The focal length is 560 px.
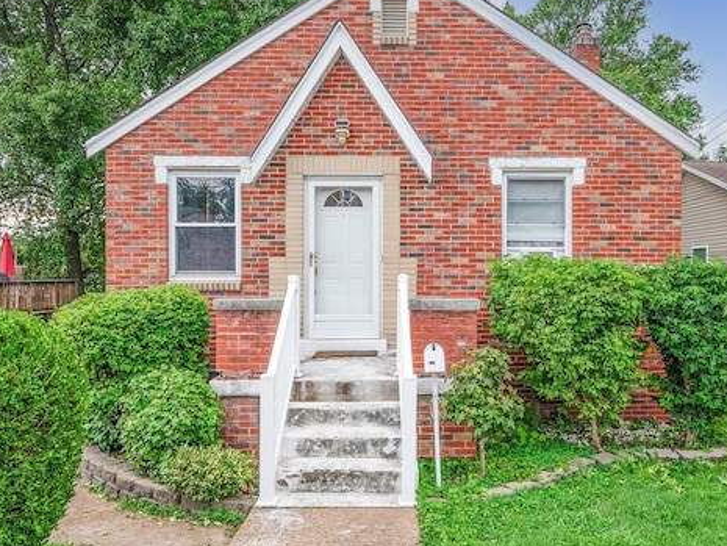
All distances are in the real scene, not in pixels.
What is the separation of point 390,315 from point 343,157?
2234mm

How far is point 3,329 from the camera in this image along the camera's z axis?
342 cm

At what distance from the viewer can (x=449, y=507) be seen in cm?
472

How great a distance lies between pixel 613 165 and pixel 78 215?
17.0 m

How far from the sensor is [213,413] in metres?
5.64

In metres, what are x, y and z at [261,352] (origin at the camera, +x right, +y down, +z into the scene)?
(-1.07, 0.85, 6.05)

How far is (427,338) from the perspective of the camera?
5.99 metres

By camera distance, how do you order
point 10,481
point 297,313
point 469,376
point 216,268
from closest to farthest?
point 10,481 → point 469,376 → point 297,313 → point 216,268

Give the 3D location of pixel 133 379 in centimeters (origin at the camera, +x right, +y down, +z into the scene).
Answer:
(-243, 113, 614)

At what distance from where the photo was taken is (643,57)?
3176cm

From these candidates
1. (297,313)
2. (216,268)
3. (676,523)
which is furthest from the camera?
(216,268)

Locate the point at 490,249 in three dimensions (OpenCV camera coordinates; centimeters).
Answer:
(180, -33, 785)

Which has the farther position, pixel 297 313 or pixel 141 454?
pixel 297 313

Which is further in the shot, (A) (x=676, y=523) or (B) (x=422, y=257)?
(B) (x=422, y=257)

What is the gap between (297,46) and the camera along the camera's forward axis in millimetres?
8284

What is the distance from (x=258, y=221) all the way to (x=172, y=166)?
152cm

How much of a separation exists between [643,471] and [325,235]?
4855 millimetres

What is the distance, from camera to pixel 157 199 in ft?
27.0

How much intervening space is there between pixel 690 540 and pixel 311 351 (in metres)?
4.79

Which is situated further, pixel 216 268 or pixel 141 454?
pixel 216 268

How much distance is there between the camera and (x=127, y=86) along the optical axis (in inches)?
671

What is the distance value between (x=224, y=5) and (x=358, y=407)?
16.9 meters

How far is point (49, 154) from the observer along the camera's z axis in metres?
17.6
